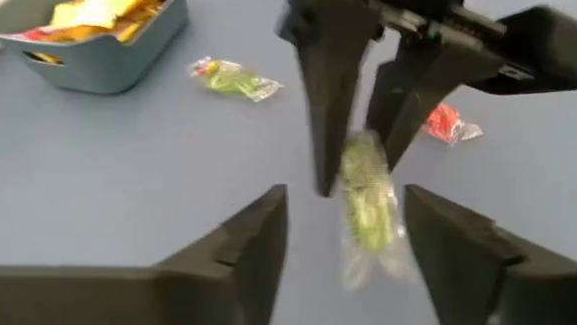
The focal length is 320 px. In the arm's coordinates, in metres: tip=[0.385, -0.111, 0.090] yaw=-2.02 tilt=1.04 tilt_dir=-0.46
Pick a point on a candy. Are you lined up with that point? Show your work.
Candy: pixel (369, 205)
Where the gripper would land if lowered straight down: (331, 286)
Error right in the picture ≈ 0.010 m
Error up in the picture ≈ 0.006 m
Picture right, in the arm's axes = (cos(yaw), sin(yaw)) = (cos(-2.02), sin(-2.02)) = (-0.434, -0.901)
Picture up, in the arm's axes = (-sin(yaw), cos(yaw)) = (0.901, -0.434)
Move = error right × picture right + error up × picture up = 0.010 × (-0.434, -0.901) + 0.006 × (0.901, -0.434) = (0.001, -0.012) m
Target = tip + move = (0.385, -0.111) + (0.001, -0.012) = (0.386, -0.123) m
Length of the move = √(0.001² + (-0.012)²) = 0.012 m
Lined up (within 0.02 m)? 0.012 < 0.02, so yes
